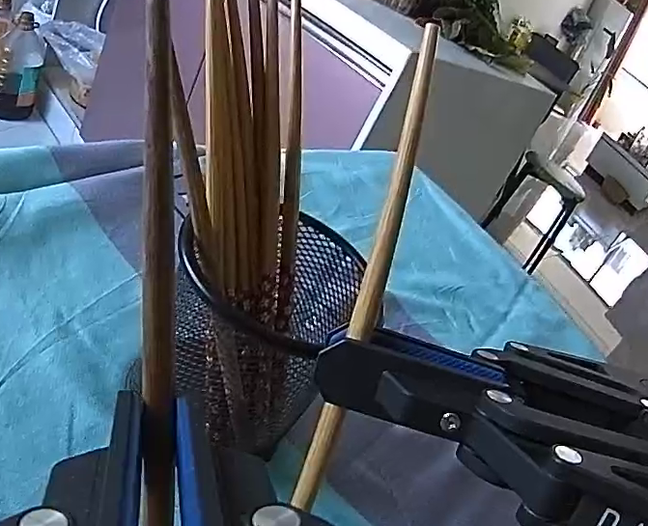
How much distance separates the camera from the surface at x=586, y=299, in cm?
331.4 centimetres.
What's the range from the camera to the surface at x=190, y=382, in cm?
24.0 centimetres.
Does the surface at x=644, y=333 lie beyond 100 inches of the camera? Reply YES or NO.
YES.
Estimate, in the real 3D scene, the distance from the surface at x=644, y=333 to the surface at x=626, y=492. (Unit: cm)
370.3 centimetres.
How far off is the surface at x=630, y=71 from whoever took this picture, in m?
5.441 metres.
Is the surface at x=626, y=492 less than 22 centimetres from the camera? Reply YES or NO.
YES.
